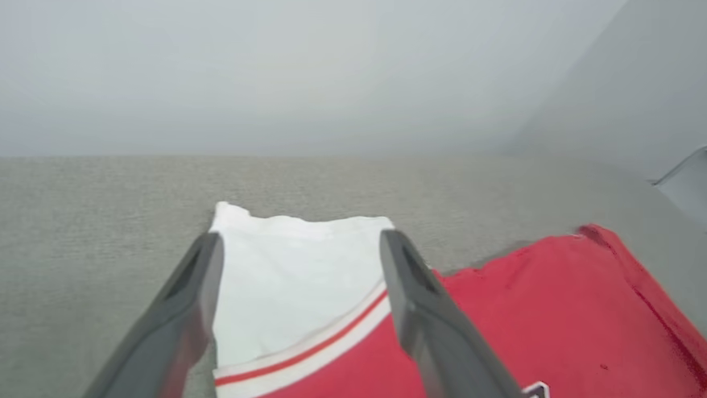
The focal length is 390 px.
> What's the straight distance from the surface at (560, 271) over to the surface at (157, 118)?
45.3 cm
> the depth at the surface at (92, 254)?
22.6 cm
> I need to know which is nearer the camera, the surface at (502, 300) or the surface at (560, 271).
the surface at (502, 300)
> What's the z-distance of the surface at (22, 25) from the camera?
31.2 cm
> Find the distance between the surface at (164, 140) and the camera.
45.9 cm
